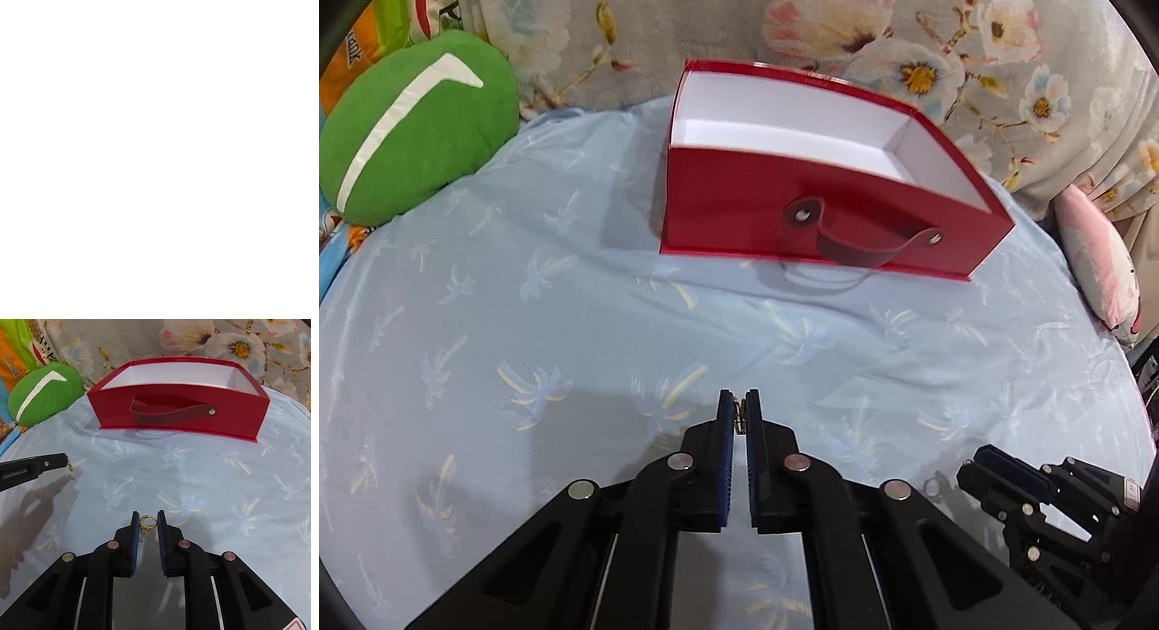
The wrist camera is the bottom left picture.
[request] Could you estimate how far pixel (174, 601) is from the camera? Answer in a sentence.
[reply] From the look of it, pixel (174, 601) is 9.3 cm from the camera.
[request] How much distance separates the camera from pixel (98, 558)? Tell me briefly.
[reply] The camera depth at pixel (98, 558) is 5.9 cm.
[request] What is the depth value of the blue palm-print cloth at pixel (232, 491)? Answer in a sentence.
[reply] From the lens, the blue palm-print cloth at pixel (232, 491) is about 16.5 cm away.
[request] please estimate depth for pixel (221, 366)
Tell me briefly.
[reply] The range from the camera to pixel (221, 366) is 30.8 cm.
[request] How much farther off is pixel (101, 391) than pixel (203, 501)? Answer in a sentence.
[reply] The depth of pixel (101, 391) exceeds that of pixel (203, 501) by 6.4 cm.
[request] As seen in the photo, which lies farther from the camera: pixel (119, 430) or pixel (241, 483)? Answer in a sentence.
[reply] Between pixel (119, 430) and pixel (241, 483), the greater distance from the camera belongs to pixel (119, 430).
